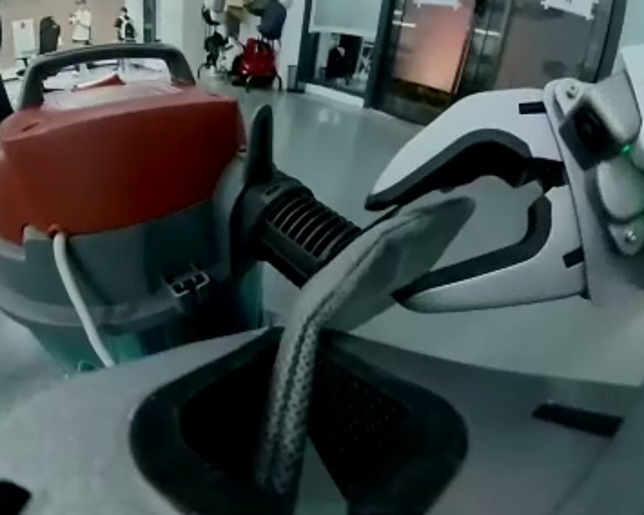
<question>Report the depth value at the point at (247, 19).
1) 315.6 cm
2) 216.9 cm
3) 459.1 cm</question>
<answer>2)</answer>
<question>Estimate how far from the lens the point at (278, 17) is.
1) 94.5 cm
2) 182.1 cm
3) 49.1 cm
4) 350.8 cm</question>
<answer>2)</answer>
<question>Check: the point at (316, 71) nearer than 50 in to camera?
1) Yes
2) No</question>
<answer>2)</answer>
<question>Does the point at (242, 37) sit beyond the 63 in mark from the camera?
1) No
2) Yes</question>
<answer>2)</answer>
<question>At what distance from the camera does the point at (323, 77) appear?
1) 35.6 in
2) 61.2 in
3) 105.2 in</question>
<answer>3)</answer>
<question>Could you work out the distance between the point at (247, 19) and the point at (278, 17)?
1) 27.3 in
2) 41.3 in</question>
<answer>1)</answer>
